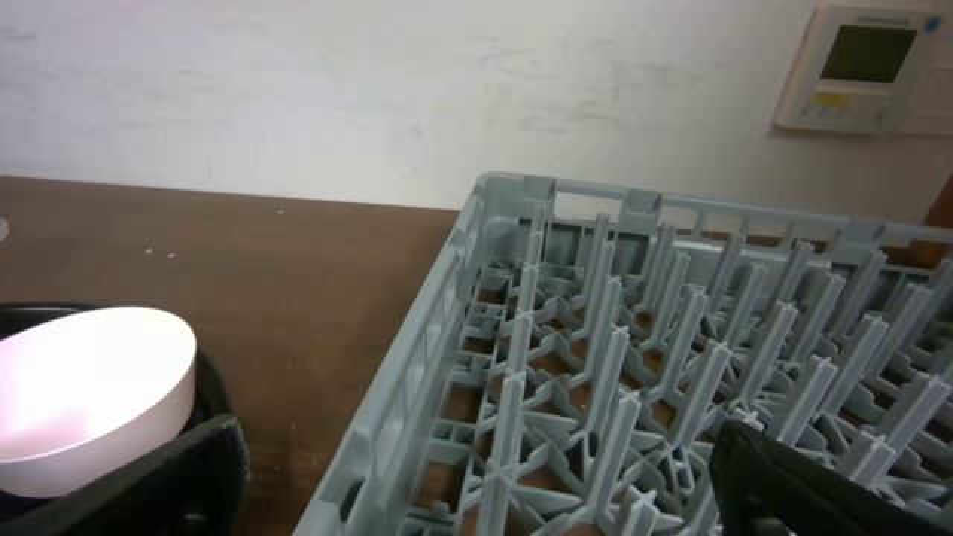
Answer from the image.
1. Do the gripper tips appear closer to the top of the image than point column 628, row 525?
Yes.
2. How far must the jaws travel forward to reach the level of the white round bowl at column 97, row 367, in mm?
185 millimeters along the approach axis.
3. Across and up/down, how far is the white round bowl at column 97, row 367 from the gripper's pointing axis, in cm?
You'd move 24.8 centimeters to the left and 11.9 centimeters down.
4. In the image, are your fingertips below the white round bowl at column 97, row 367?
Yes.
